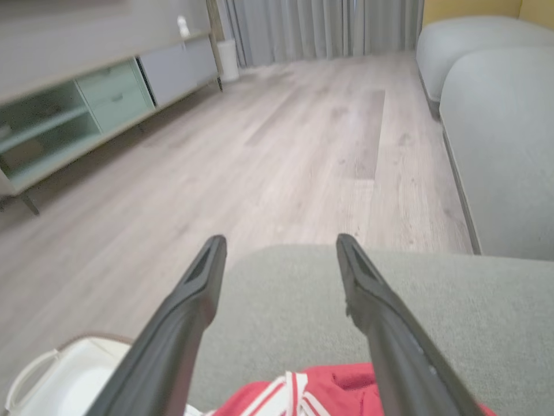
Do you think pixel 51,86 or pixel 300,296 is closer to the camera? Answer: Pixel 300,296.
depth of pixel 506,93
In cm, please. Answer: 74 cm.
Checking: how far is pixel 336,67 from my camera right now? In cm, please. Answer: 273 cm.
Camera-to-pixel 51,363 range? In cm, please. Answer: 56 cm.
